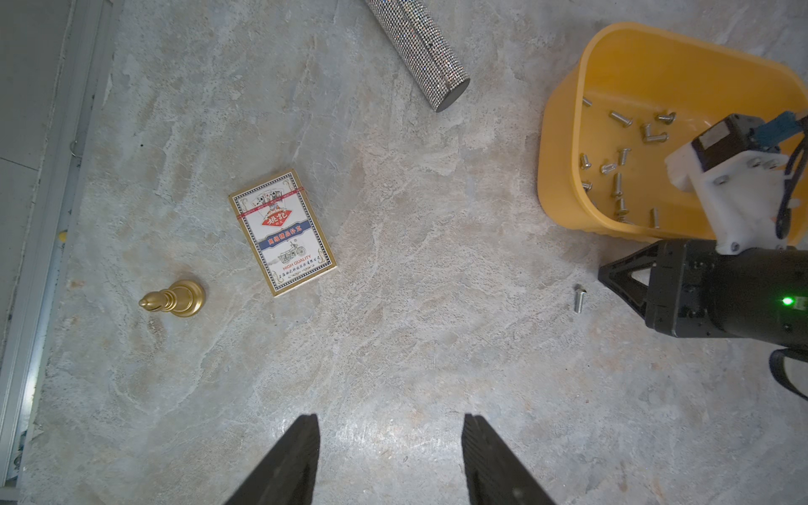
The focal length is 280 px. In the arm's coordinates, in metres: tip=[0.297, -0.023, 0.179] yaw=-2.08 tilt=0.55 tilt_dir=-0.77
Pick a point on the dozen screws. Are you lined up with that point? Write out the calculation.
Dozen screws: at (618, 190)
Going straight down, the gripper lands at: (368, 331)
Offset right in the image: about 0.254 m
Offset up in the image: about 0.128 m
Image right, in the arm's axes = (cos(yaw), sin(yaw)) = (cos(-2.08), sin(-2.08)) = (-0.487, -0.873)
Image up, in the arm's axes = (-sin(yaw), cos(yaw)) = (0.873, -0.487)
Move = offset right * image right + offset up * image up = 0.254 * (-0.487, -0.873) + 0.128 * (0.873, -0.487) = (-0.012, -0.284) m
Goal = tip + move = (0.297, -0.023) + (-0.012, -0.284) = (0.285, -0.307) m
Distance to move = sqrt((-0.012)^2 + (-0.284)^2) = 0.284 m
Lined up (within 0.02 m)? 0.284 >= 0.02, so no
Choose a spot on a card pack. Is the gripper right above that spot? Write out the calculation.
Card pack: at (281, 231)
Going straight down, the gripper lands at: (368, 331)
Offset right in the image: about -0.073 m
Offset up in the image: about 0.081 m
Image right, in the arm's axes = (cos(yaw), sin(yaw)) = (cos(-2.08), sin(-2.08)) = (-0.487, -0.873)
Image up, in the arm's axes = (-sin(yaw), cos(yaw)) = (0.873, -0.487)
Move = offset right * image right + offset up * image up = -0.073 * (-0.487, -0.873) + 0.081 * (0.873, -0.487) = (0.106, 0.024) m
Goal = tip + move = (0.297, -0.023) + (0.106, 0.024) = (0.403, 0.001) m
Distance to move = sqrt(0.106^2 + 0.024^2) = 0.109 m
Lined up (within 0.02 m)? 0.109 >= 0.02, so no
